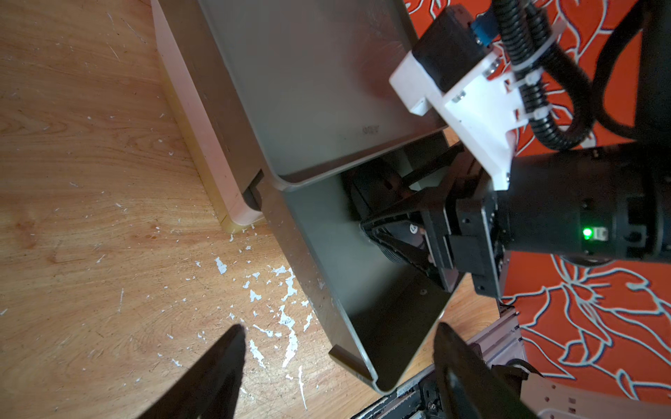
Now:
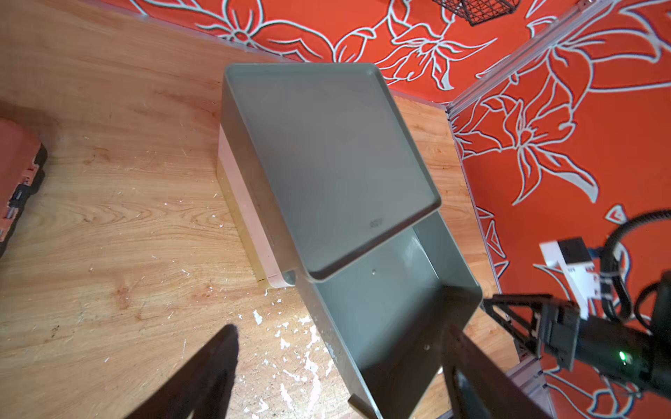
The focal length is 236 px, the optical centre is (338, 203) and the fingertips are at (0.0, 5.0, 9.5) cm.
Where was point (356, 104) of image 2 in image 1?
out of view
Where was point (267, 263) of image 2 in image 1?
[225, 188]
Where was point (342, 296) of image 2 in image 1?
[324, 233]
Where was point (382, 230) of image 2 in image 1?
[376, 142]
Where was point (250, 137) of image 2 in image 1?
out of view
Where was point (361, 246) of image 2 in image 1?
[349, 155]
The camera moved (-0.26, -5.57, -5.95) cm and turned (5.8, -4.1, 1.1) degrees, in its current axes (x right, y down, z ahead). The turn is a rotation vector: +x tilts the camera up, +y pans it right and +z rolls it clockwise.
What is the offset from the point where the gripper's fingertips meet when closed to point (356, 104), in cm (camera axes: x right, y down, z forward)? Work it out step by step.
In image 1: out of view, so can't triangulate
Depth ≈ 27.7 cm
Right of the camera ≈ 2.0 cm
Down from the camera ≈ -10.8 cm
From the fingertips = (right, down, depth) − fingertips = (2.0, -10.8, 27.7) − (0.0, 5.0, 9.5) = (2.0, -15.8, 18.2) cm
Between the fingers? no
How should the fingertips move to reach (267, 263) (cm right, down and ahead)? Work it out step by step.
In image 1: (225, 188)
Lens distortion: small, but non-square pixels can throw off triangulation
Depth ≈ 28.0 cm
Right of the camera ≈ -8.5 cm
Down from the camera ≈ 6.7 cm
From the fingertips = (right, down, depth) − fingertips = (-8.5, 6.7, 28.0) − (0.0, 5.0, 9.5) = (-8.5, 1.7, 18.5) cm
Between the fingers? no
